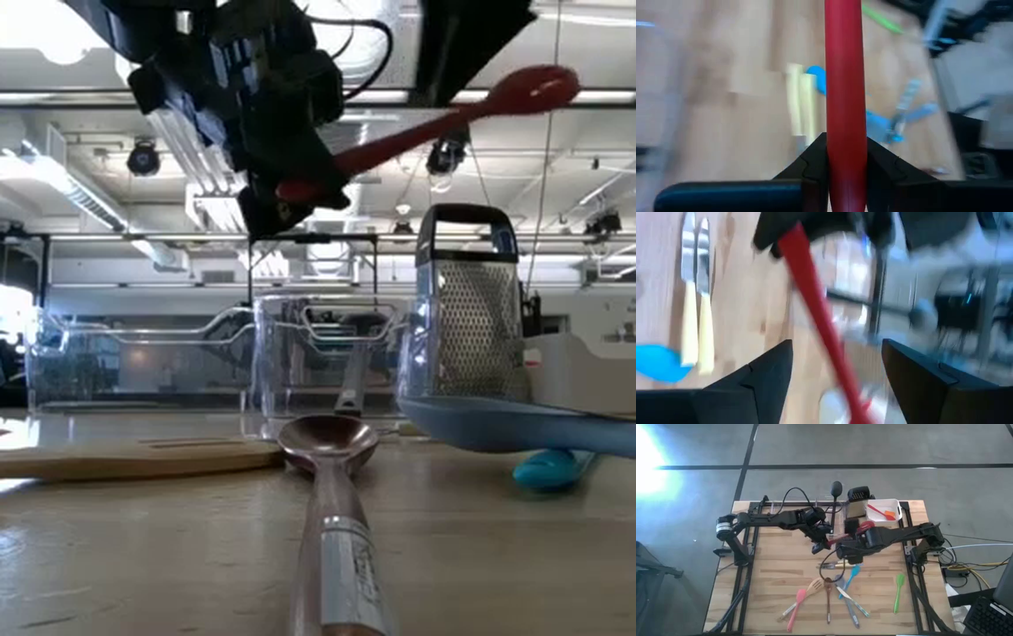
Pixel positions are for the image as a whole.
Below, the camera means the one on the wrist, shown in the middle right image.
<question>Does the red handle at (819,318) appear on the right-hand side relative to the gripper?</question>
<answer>no</answer>
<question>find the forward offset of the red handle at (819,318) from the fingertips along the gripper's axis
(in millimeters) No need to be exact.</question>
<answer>About 32 millimetres along the axis.</answer>
